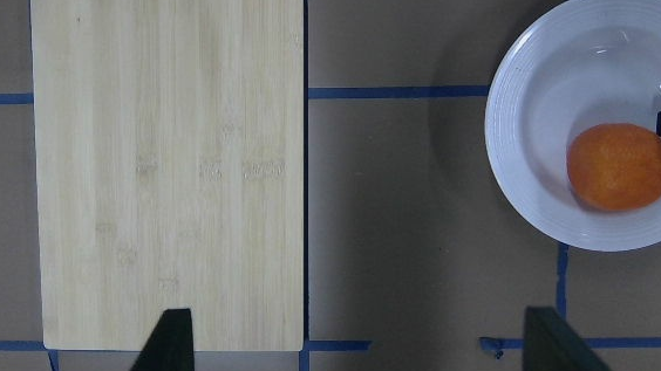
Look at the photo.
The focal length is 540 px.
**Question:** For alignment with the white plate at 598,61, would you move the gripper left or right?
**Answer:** Right, that's it.

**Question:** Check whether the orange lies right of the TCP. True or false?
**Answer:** true

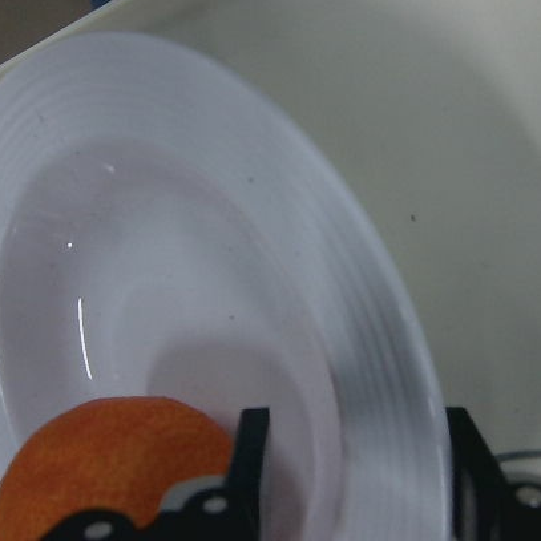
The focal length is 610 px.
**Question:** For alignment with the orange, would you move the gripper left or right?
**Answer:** Left, that's it.

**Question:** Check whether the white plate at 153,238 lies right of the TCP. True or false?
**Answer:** false

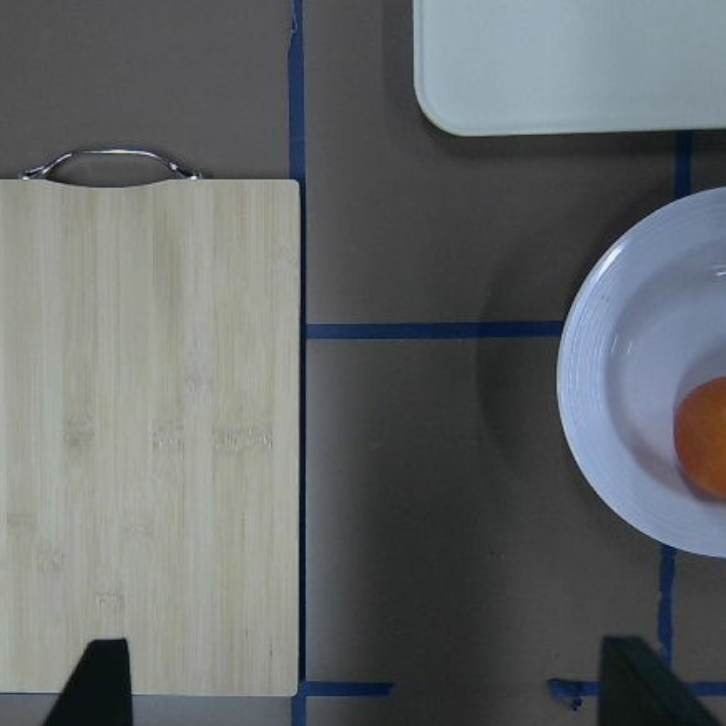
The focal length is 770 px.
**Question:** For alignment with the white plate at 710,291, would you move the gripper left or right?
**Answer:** Right, that's it.

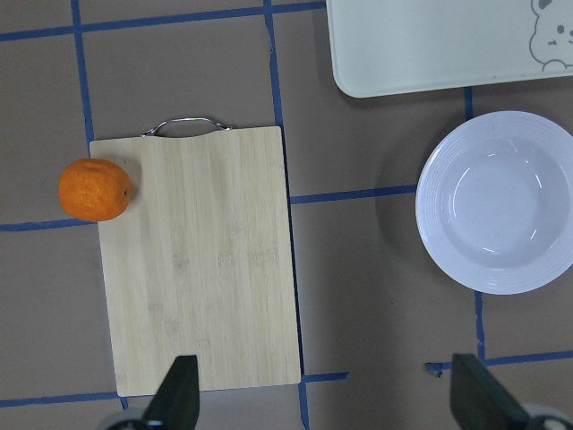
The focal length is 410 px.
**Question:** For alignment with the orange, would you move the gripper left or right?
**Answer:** Left, that's it.

